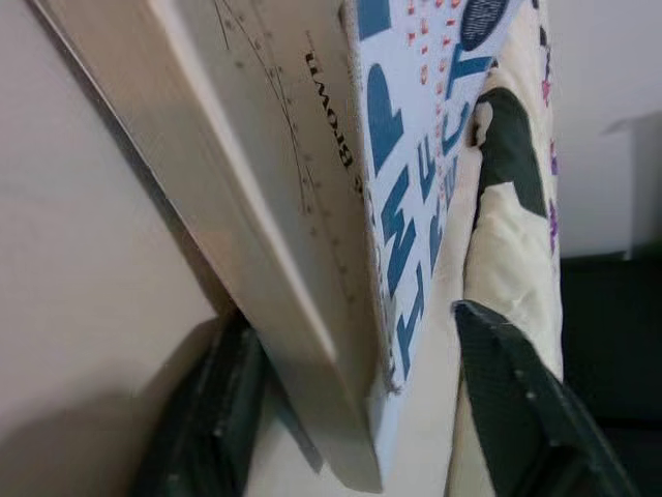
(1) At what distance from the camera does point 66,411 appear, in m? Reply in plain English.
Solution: In camera coordinates, point 66,411 has a depth of 0.070m.
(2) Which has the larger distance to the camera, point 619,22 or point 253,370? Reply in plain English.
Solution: Of point 619,22 and point 253,370, the one with the larger depth is point 619,22.
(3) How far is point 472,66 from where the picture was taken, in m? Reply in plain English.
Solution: The range from the camera to point 472,66 is 0.188m.
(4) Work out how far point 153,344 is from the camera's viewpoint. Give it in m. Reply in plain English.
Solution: Point 153,344 has a depth from the camera of 0.073m.
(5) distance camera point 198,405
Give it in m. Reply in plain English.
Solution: In camera coordinates, point 198,405 has a depth of 0.068m.
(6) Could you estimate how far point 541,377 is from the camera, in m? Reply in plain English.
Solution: The z-distance from the camera to point 541,377 is 0.075m.
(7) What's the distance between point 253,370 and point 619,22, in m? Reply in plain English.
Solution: Point 253,370 and point 619,22 sit about 1.131m from each other.
